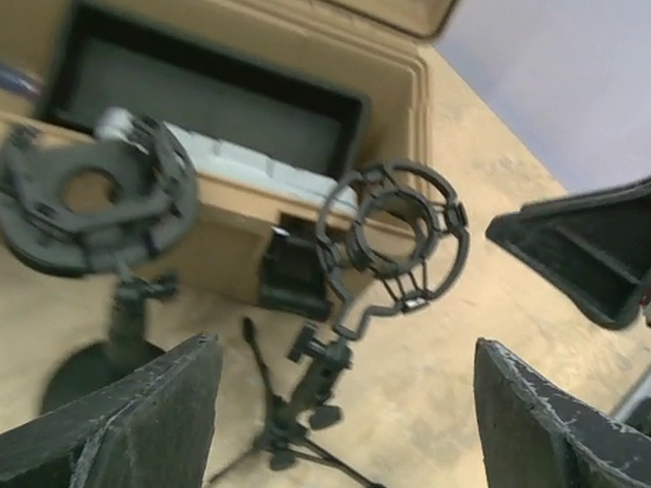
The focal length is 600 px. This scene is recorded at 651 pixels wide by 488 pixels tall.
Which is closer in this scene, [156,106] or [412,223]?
[412,223]

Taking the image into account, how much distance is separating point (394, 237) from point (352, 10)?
25.4 cm

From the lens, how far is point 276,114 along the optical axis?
1.986 ft

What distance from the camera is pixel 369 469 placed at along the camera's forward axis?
0.513 m

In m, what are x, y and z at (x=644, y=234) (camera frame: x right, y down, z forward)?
(0.143, -0.004, 0.255)

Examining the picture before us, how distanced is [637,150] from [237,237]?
571mm

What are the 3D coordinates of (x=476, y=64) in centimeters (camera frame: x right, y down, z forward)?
(23.1, -27.2, 89.2)

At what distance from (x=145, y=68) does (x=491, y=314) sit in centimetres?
43.6

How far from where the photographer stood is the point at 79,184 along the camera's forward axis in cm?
37.7

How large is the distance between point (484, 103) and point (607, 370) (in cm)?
42.6

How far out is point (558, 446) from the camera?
7.9cm

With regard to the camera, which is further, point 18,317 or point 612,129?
point 612,129

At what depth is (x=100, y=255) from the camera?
0.332 m

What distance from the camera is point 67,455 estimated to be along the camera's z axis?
7.8 cm

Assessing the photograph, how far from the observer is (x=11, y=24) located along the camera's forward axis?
1.874 feet

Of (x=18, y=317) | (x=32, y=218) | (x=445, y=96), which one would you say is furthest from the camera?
(x=445, y=96)

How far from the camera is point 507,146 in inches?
32.80

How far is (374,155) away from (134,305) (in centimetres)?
33.3

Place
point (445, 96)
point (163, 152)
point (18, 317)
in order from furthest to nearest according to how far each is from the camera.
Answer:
point (445, 96)
point (18, 317)
point (163, 152)

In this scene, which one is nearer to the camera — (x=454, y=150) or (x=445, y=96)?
(x=454, y=150)

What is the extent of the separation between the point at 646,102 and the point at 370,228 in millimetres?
503

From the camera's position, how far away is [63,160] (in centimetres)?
36.3

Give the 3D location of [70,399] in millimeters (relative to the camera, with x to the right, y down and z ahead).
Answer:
(-186, 115, 456)
